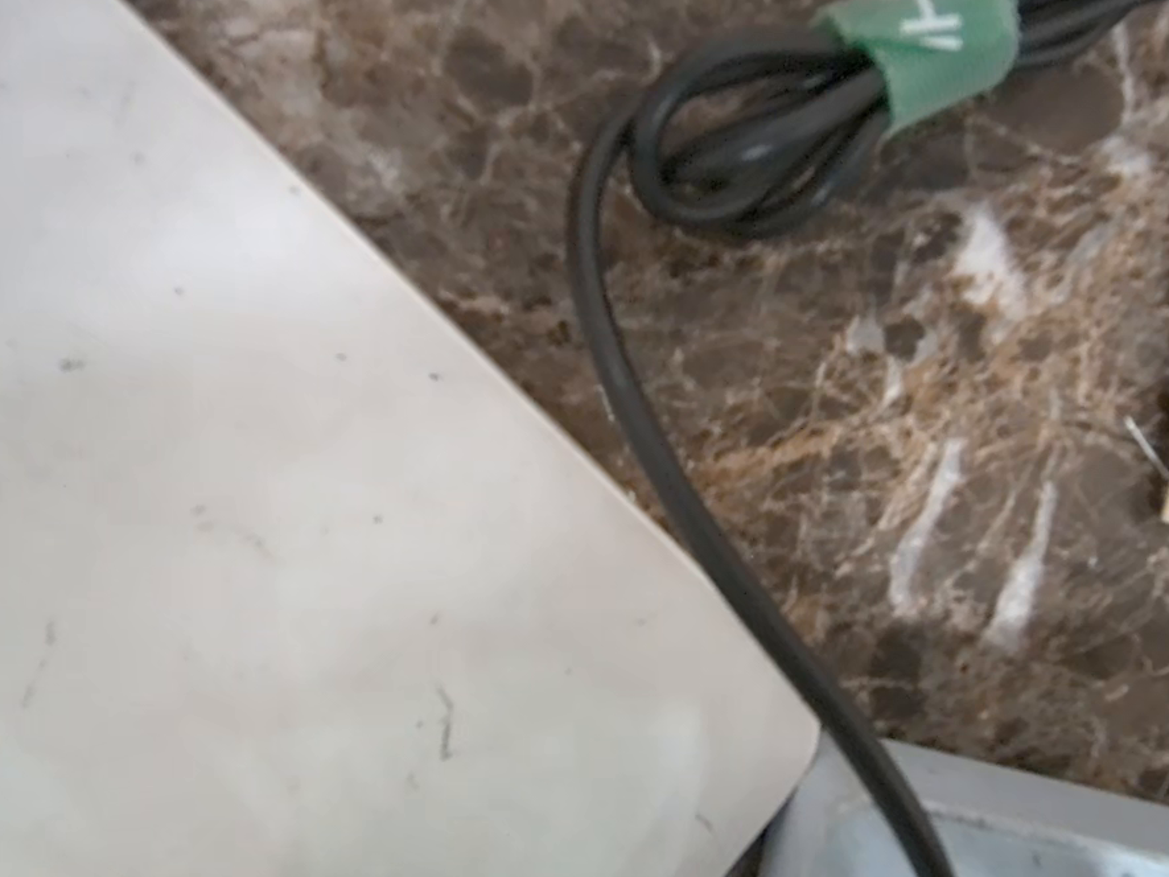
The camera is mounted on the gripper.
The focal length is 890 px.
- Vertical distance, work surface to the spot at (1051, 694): 0.0 centimeters.
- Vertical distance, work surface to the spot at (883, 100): 1.7 centimeters.
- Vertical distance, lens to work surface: 11.5 centimeters.
